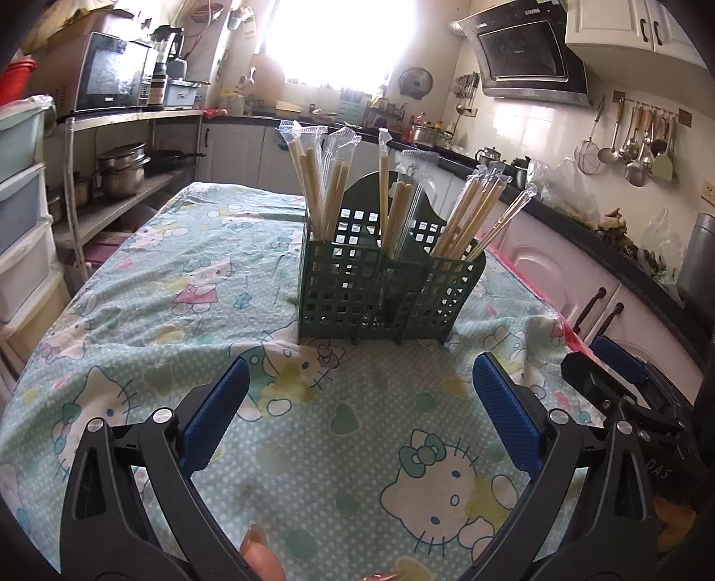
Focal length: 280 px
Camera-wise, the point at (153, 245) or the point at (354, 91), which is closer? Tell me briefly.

It's the point at (153, 245).

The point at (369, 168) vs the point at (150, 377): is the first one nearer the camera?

no

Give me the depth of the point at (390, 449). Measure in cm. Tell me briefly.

Estimated at 18.6 cm.

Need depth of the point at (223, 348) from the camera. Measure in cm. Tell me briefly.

About 21.4 cm.

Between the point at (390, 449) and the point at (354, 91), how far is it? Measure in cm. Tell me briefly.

Roughly 238.8 cm.

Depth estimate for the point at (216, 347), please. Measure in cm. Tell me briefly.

Maybe 21.2 cm.

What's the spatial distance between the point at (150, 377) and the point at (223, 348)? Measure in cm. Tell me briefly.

~7.3 cm

